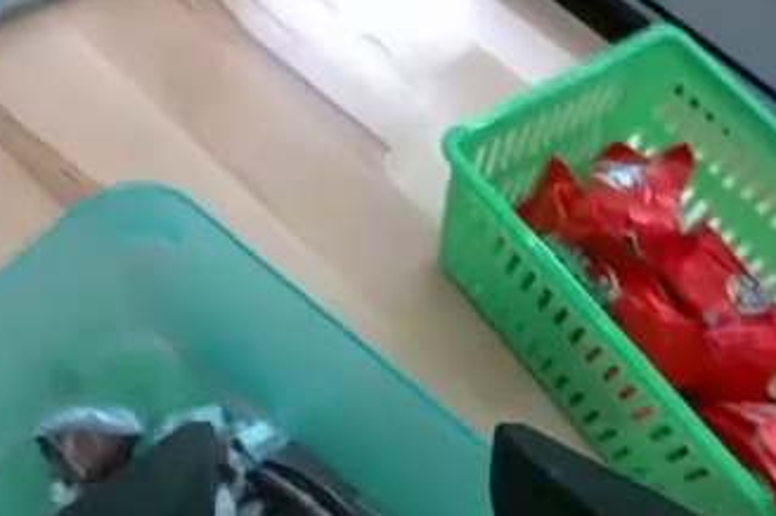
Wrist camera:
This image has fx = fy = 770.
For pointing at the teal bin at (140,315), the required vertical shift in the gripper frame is down.
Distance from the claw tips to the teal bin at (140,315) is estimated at 147mm.
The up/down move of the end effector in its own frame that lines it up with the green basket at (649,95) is 40mm up.
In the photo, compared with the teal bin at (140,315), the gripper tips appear lower.
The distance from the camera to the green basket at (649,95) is 273mm.
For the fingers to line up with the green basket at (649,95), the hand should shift 113mm to the right.
